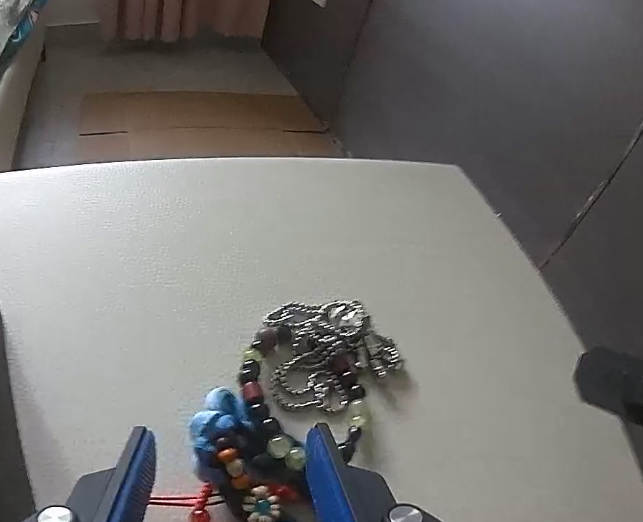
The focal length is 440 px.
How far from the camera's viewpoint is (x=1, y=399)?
0.108m

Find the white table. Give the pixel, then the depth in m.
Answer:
[161, 275], 0.192 m

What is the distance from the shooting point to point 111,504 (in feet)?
0.219

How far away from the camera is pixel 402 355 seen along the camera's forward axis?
0.667ft

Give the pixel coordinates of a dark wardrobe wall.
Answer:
[555, 10]

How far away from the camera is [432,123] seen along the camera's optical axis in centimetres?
85.5

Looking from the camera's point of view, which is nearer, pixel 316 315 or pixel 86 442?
pixel 86 442

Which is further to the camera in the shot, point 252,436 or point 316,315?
point 316,315

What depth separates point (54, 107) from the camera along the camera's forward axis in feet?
3.345

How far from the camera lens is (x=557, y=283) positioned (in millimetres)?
619

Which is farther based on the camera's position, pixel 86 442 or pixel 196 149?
pixel 196 149

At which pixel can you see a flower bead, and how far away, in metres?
(262, 508), 0.122 metres

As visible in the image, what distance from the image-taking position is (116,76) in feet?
3.971

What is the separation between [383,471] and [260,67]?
1.564 metres

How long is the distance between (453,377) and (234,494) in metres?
0.125

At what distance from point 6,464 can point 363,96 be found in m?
1.100

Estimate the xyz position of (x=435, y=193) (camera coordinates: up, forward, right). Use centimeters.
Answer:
(5.0, 30.9, 8.3)

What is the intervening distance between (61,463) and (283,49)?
1.552 metres

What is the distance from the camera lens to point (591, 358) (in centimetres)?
11.7

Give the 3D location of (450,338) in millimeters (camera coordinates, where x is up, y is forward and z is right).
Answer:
(-38, 220, 68)
